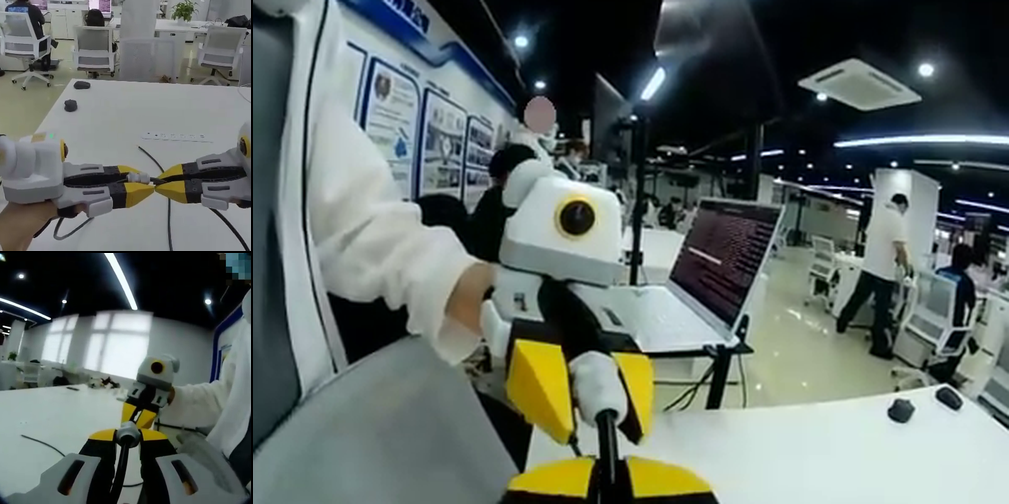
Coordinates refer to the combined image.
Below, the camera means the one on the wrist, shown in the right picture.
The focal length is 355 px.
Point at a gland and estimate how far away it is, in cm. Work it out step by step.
Position in the image: (594, 386)
Edges: (572, 395), (622, 384)
Size in the image = sqrt((622 - 572)**2 + (395 - 384)**2) = 51 px
Physical size ~ 2.0 cm
Depth = focal length * physical size / size in the image = 355 * 2.0 / 51 = 13.9 cm
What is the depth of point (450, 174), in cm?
262.2
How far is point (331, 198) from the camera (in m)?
0.242
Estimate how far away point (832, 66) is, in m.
1.984
